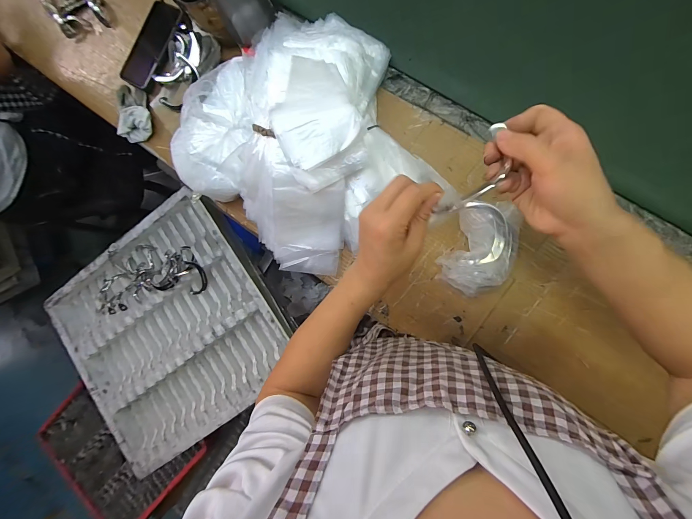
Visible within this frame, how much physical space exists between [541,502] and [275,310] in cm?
61.3

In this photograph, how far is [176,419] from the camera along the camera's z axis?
78.7cm

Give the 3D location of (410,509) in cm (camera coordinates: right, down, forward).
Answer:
(4.2, 16.4, 19.6)

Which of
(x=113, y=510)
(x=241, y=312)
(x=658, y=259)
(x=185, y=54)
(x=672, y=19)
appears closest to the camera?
(x=658, y=259)

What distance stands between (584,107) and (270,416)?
2.203 ft

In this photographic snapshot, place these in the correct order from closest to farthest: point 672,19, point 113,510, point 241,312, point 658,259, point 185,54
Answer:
point 658,259, point 672,19, point 185,54, point 241,312, point 113,510

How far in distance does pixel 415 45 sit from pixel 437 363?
23.28 inches

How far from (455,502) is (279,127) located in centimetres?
42.1

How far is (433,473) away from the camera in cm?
21.6

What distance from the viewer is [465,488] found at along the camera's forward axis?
0.207 m

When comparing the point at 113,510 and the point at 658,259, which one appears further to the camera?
the point at 113,510

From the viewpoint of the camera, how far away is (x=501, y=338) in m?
0.462

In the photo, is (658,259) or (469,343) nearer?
(658,259)

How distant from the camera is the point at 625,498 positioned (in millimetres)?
190

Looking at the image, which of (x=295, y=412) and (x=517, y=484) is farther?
(x=295, y=412)

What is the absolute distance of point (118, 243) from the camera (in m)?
0.799

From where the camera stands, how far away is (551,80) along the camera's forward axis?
1.739 ft

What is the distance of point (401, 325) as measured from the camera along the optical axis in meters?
0.487

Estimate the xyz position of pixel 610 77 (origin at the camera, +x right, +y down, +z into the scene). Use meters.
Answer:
(0.420, -0.288, 0.475)

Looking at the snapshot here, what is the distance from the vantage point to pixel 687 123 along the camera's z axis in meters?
0.423

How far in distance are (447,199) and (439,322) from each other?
23.2 cm

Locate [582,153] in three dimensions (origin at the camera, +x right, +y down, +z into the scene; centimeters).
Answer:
(19.6, -8.7, 24.7)

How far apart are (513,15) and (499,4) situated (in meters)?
0.032
